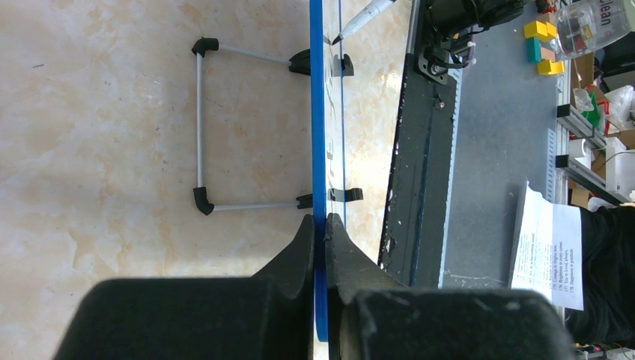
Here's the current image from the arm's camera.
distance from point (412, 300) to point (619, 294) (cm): 121.6
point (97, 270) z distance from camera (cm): 23.9
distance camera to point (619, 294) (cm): 88.6
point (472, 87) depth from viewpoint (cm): 55.5
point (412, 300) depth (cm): 3.3
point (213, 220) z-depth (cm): 29.2
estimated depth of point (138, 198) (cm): 25.8
